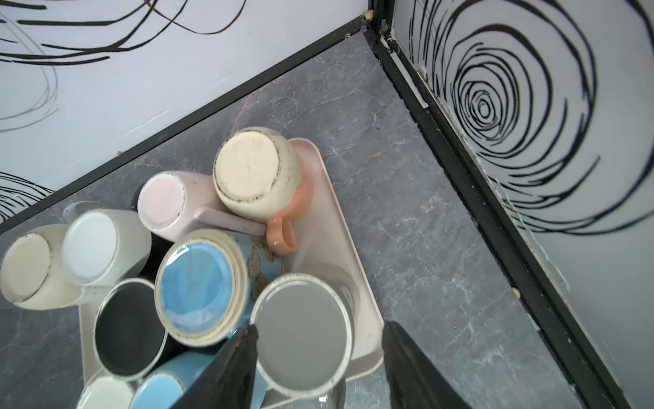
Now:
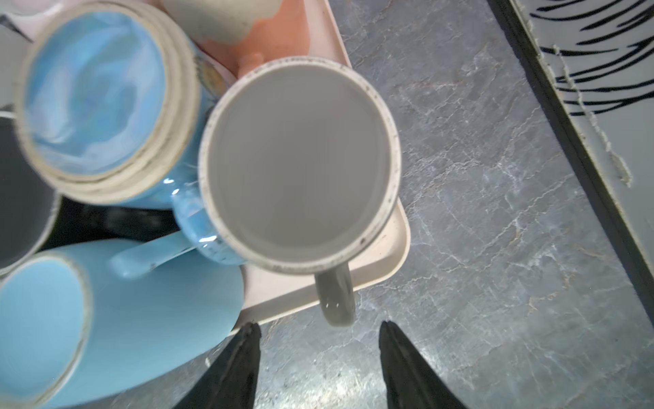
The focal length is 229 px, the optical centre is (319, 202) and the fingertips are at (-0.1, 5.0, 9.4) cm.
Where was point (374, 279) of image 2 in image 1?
[364, 371]
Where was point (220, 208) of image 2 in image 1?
[265, 367]
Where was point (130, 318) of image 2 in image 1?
out of view
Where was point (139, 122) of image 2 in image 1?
[219, 305]
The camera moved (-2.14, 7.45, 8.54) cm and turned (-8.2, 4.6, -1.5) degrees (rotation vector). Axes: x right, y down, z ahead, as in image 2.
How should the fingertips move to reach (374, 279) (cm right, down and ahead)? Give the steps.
In image 1: (364, 371)
Lens distortion: small, but non-square pixels can throw off triangulation
Depth ≈ 17.5 cm
Right of the camera ≈ 4.3 cm
Down from the camera ≈ 5.5 cm
Offset = (right, down, depth) - fingertips = (4.3, 5.5, 17.5) - (-0.1, 5.0, 9.4) = (4.4, 0.5, 8.1) cm
Would the fingertips close on that exact spot? no
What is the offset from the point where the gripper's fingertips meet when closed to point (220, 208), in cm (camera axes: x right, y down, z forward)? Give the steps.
In image 1: (265, 367)
Lens distortion: small, but non-square pixels can throw off triangulation
Depth ≈ 8.4 cm
Right of the camera = (x - centre x) × depth / focal length = (220 - 319) × 8.4 / 229 = -3.6 cm
Down from the camera = (y - centre y) × depth / focal length = (208 - 202) × 8.4 / 229 = 0.2 cm
Offset = (right, down, depth) - fingertips = (-3.6, 0.2, 8.4) - (-0.1, 5.0, 9.4) = (-3.5, -4.8, -1.0) cm
Would the fingertips close on that exact spot? no
